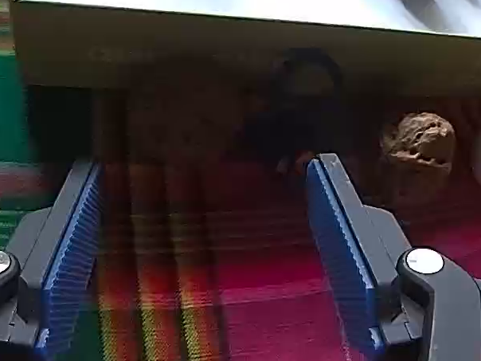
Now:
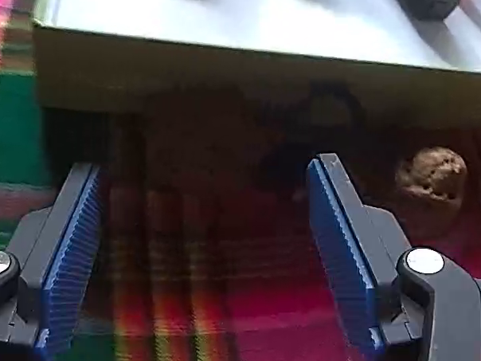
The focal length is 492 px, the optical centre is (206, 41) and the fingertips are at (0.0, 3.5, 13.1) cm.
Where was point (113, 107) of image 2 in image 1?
[96, 83]
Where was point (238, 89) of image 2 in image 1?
[217, 57]
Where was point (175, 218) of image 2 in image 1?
[160, 191]
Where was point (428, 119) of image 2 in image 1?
[415, 87]
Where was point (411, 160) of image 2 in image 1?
[396, 125]
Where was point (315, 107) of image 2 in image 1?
[299, 77]
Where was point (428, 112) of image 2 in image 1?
[414, 80]
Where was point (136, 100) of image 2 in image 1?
[119, 75]
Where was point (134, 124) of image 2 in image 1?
[116, 96]
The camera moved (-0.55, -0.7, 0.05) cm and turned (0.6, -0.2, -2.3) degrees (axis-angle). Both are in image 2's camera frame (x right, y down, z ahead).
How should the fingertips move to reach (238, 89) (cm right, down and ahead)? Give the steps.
Match in image 1: (217, 57)
Lens distortion: small
Corrected for the turn = (217, 57) rotated by (-0.6, 0.2, 2.3) degrees = (218, 63)
Disparity in y = 63 - 89 = -26 px
Pixels from centre = 63 - 41 = 22 px
Depth = (focal length × move down - pixels from centre × move ahead) / disparity = (492 × (-0.7) - 22 × 0.05) / (-26) = (-344.4 - 1.1) / (-26) = -345.5 / (-26) = 13.3 cm
Right of the camera = (x - centre x) × depth / focal length = (238 - 206) × 13.3 / 492 = 0.9 cm
Down from the camera = (y - centre y) × depth / focal length = (89 - 41) × 13.3 / 492 = 1.3 cm
From the fingertips = (right, down, depth) - fingertips = (0.9, 1.3, 13.3) - (0.0, 3.5, 13.1) = (0.9, -2.2, 0.2) cm
Would closing now pinch that exact spot? no
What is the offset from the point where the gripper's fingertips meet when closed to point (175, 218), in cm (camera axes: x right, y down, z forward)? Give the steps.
Match in image 1: (160, 191)
Lens distortion: too large to triangulate
Depth by eye ≈ 13.1 cm
Right of the camera ≈ -0.9 cm
Down from the camera ≈ 5.0 cm
From the fingertips = (right, down, depth) - fingertips = (-0.9, 5.0, 13.1) - (0.0, 3.5, 13.1) = (-0.9, 1.5, 0.0) cm
Would closing now pinch that exact spot? maybe
